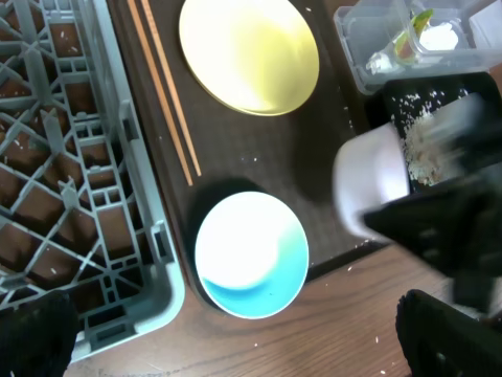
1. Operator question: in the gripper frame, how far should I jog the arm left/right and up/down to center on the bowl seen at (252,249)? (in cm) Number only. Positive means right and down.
(2.2, 14.9)
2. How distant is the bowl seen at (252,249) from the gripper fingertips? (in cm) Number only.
27.7
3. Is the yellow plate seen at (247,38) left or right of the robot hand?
right
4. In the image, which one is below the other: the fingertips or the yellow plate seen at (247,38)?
the fingertips
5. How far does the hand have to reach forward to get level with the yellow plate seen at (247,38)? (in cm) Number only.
39.6
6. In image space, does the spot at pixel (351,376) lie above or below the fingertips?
below
